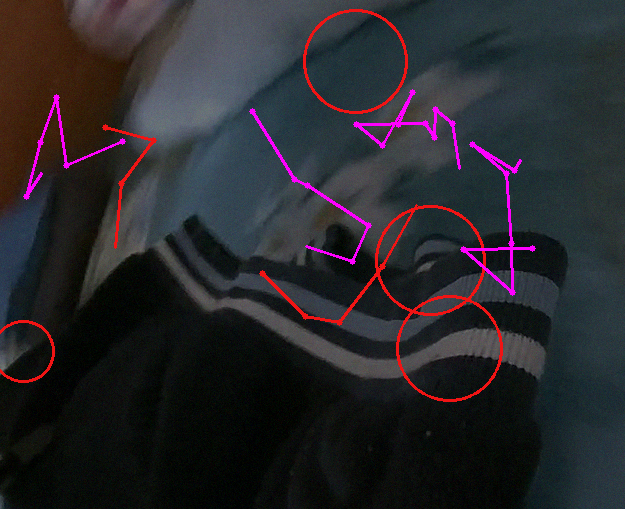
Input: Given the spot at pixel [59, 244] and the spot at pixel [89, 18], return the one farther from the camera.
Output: The spot at pixel [89, 18].
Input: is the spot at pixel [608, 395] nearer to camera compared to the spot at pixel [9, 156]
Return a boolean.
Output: True
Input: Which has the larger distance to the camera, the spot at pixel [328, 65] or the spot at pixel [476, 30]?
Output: The spot at pixel [328, 65].
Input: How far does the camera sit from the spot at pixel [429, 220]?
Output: 12.4 inches.
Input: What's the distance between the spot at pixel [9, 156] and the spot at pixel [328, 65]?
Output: 32.3 inches.
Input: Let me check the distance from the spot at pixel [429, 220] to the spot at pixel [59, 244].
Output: 28.5 inches.
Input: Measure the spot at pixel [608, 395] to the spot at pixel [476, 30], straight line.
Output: 9.3 inches.
